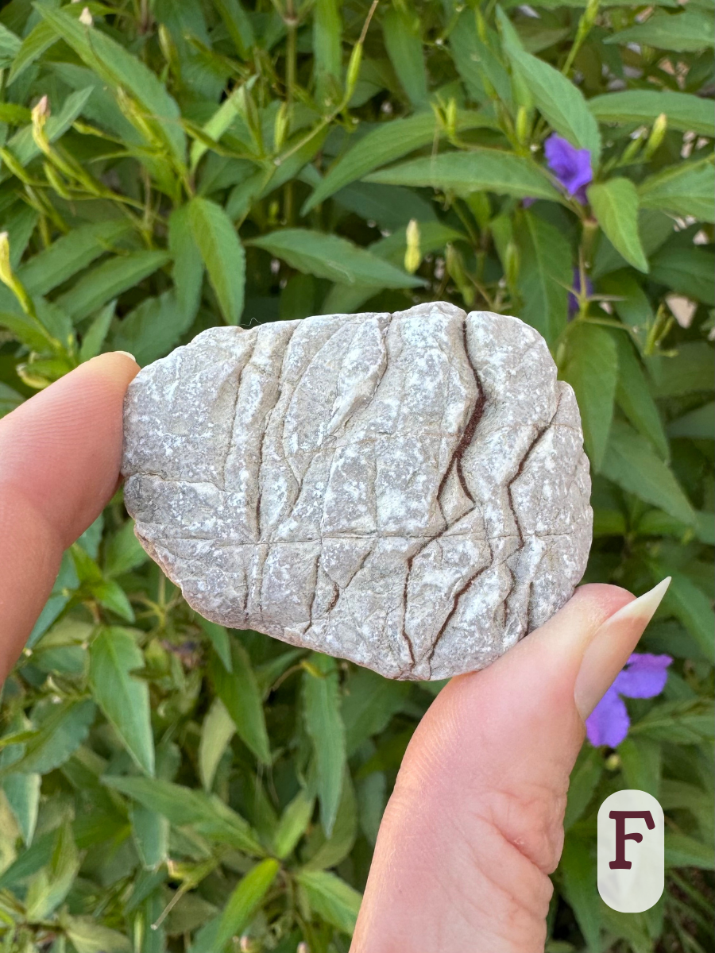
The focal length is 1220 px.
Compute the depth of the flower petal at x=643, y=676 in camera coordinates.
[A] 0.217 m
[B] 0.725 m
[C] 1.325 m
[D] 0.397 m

D

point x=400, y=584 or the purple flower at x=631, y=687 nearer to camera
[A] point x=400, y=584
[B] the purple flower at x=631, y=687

A

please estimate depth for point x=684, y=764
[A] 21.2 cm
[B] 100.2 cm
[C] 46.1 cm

C

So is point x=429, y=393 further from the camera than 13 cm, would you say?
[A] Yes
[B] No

A

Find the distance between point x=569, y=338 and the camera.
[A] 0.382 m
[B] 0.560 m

A

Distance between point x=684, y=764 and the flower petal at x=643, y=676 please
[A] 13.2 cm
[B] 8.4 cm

B

